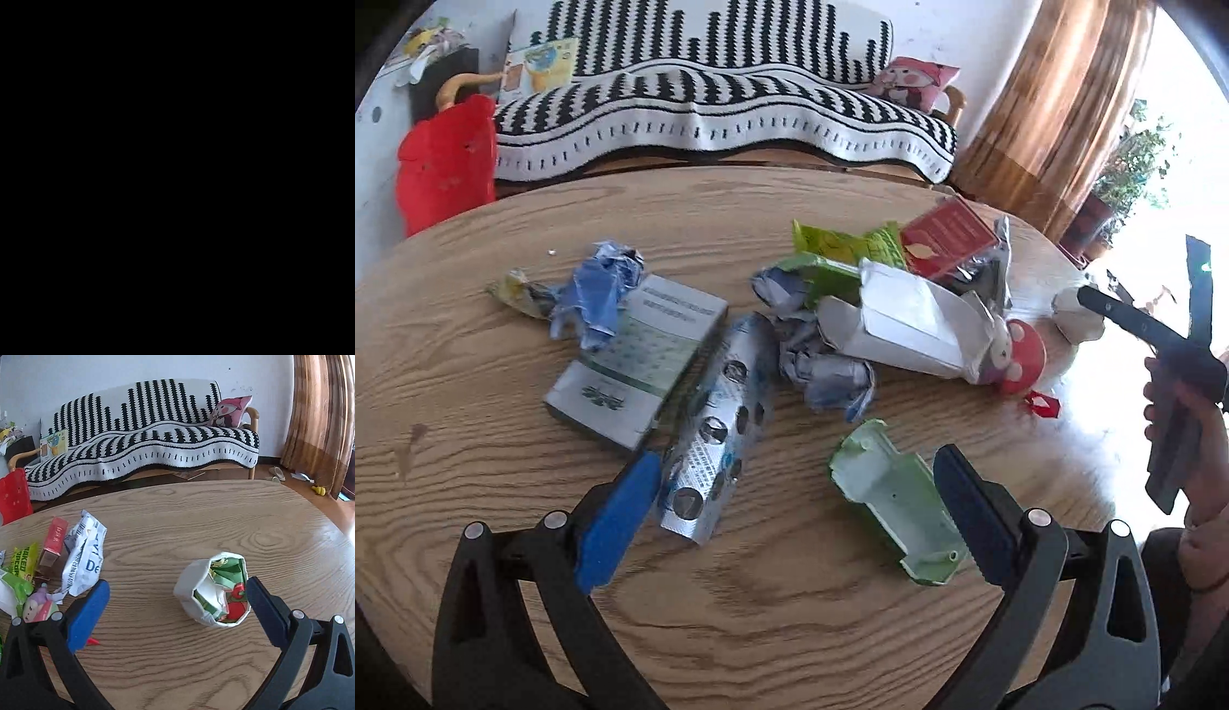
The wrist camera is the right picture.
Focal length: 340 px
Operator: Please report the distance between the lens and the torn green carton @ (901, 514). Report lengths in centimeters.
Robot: 12.5
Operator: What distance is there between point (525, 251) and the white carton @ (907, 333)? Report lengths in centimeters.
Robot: 28.1
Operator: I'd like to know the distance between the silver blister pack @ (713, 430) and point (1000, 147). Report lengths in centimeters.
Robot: 240.0
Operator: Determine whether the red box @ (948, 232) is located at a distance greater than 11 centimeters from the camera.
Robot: Yep
